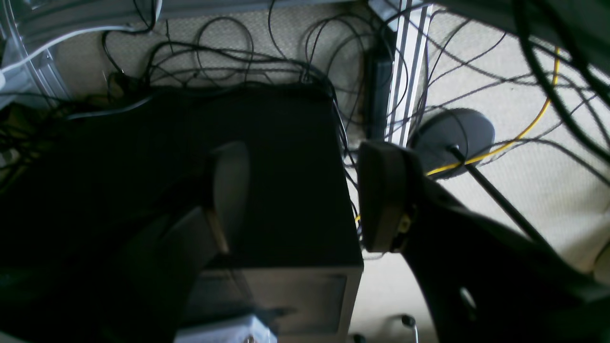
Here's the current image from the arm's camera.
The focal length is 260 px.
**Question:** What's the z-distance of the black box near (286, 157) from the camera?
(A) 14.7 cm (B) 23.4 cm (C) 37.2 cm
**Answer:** C

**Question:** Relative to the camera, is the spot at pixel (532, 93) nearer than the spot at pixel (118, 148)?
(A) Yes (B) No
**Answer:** B

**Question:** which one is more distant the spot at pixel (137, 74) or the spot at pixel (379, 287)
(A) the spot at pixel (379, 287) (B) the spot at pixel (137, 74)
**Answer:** A

